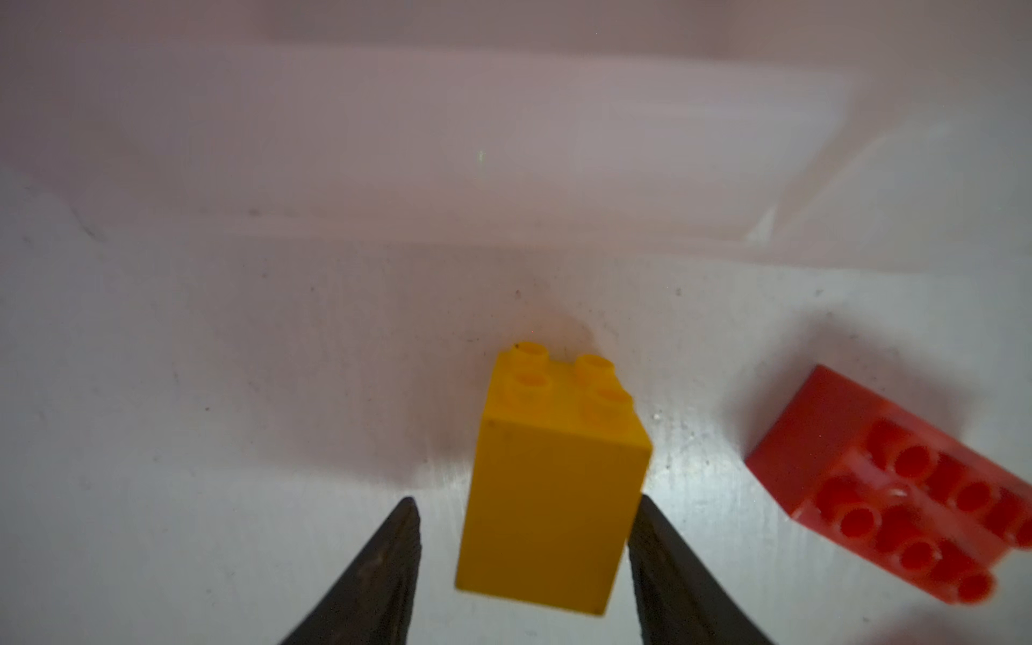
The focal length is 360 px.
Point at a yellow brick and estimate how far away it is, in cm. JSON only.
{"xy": [564, 446], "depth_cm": 6.5}
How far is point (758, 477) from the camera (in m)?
0.094
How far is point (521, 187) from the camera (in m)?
0.082
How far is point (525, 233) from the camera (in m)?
0.085
